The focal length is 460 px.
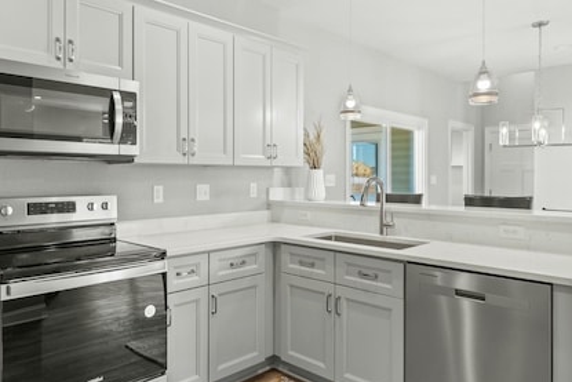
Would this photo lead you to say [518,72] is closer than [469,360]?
No

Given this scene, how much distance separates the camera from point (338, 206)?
3.35m

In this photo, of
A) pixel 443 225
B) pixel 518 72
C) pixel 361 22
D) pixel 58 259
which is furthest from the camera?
pixel 518 72

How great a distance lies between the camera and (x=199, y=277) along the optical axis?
2.53 metres

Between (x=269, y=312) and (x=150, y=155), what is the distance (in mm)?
1232

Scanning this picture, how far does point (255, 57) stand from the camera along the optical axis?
3.32m

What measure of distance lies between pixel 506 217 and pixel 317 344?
4.17ft

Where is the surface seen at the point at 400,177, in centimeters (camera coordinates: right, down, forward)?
(149, -18, 618)

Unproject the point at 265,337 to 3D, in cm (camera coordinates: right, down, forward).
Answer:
(-14, 92, 292)

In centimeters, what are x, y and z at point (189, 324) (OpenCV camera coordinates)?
(-53, 73, 250)

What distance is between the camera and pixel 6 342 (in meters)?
1.75

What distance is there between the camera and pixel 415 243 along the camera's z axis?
9.39 ft

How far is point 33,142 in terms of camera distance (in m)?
2.08

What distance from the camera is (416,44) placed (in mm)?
5218

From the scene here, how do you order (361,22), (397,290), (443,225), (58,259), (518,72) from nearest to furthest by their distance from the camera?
(58,259)
(397,290)
(443,225)
(361,22)
(518,72)

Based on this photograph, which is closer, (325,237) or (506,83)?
(325,237)

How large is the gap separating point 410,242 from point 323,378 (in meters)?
0.97

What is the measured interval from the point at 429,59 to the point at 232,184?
3.57 m

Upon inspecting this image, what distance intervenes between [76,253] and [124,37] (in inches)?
47.7

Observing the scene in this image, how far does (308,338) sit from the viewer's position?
2.80 m

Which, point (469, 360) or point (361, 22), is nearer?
point (469, 360)

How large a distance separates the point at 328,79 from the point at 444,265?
2.86 metres

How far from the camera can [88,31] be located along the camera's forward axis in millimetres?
2360
